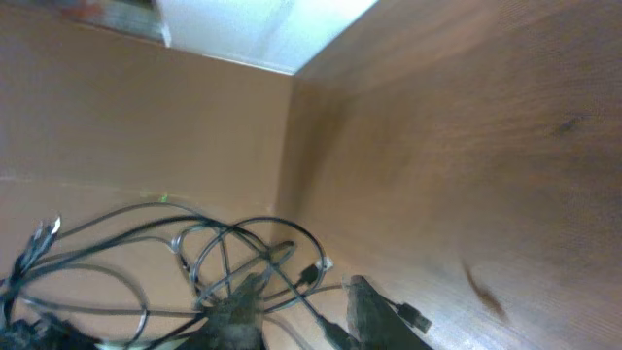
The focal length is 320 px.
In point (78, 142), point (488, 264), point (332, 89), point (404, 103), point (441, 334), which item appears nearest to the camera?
point (488, 264)

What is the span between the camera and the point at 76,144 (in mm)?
810

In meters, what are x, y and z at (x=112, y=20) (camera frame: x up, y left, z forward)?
(0.402, 0.514, 0.819)

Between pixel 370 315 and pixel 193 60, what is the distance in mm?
948

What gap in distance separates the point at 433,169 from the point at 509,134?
0.294ft

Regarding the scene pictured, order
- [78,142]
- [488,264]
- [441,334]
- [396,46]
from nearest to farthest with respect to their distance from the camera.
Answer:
[488,264] → [441,334] → [396,46] → [78,142]

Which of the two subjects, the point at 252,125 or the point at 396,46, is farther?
the point at 252,125

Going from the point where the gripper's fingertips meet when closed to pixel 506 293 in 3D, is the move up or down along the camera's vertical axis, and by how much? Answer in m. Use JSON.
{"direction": "down", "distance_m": 0.058}

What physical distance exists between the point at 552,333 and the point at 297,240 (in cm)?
55.3

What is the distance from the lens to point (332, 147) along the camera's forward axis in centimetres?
60.6

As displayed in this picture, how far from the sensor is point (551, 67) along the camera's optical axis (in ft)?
0.768

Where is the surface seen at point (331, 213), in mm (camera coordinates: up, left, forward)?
(-70, -43, 572)

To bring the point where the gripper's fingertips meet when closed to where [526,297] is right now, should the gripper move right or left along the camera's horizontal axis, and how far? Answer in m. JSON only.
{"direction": "right", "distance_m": 0.161}

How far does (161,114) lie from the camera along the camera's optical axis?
86.6cm

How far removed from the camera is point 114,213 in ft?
2.761

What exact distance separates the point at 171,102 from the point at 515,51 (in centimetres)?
82.9

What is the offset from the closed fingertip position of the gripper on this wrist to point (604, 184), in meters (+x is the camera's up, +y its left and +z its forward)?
(0.029, -0.185, 0.100)

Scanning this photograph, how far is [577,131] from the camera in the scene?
8.35 inches

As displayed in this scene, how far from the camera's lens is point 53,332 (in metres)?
0.271

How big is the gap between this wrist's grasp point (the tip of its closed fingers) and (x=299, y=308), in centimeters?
61.6

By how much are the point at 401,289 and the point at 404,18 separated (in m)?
0.351

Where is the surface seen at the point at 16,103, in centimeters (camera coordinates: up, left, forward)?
(17.5, 72.2, 77.2)

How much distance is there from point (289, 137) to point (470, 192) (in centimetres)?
66.6

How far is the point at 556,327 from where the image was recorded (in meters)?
0.209

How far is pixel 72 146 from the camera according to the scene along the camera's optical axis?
31.79 inches

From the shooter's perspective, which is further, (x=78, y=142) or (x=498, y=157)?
(x=78, y=142)

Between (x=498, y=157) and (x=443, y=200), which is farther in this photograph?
(x=443, y=200)
